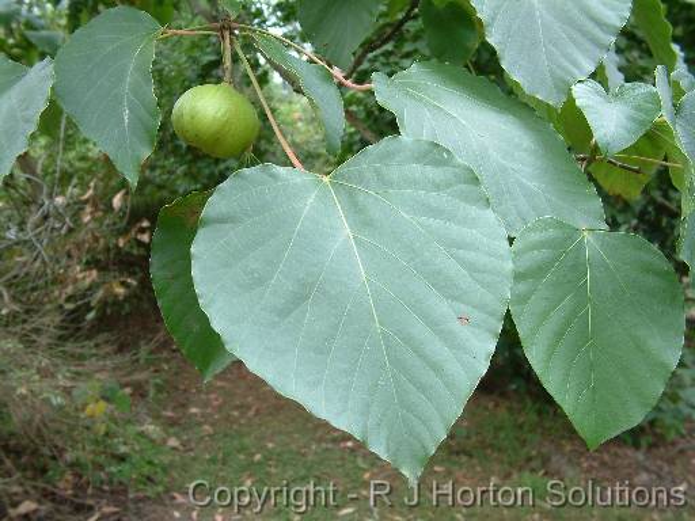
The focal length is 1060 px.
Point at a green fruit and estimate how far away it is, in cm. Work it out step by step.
Position in the image: (216, 120)
Edges: (174, 105), (257, 134)
Apparent size = √((257 − 174)² + (134 − 105)²) = 88 px
Actual size ≈ 5.1 cm
Depth = focal length × actual size ÷ apparent size = 1060 × 5.1 ÷ 88 = 61.4 cm
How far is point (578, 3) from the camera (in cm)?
54.9
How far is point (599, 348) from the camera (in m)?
0.552
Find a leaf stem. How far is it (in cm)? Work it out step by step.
Position in the image: (310, 56)
Edges: (232, 23), (369, 90)
Apparent size = √((369 − 232)² + (90 − 23)²) = 153 px
Actual size ≈ 9.1 cm
Depth = focal length × actual size ÷ apparent size = 1060 × 9.1 ÷ 153 = 63.0 cm
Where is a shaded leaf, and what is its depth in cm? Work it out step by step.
Position in the image: (361, 289)
Edges: (220, 186), (478, 379)
Apparent size = √((478 − 220)² + (379 − 186)²) = 322 px
Actual size ≈ 14.6 cm
Depth = focal length × actual size ÷ apparent size = 1060 × 14.6 ÷ 322 = 48.1 cm
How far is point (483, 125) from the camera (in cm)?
56.5
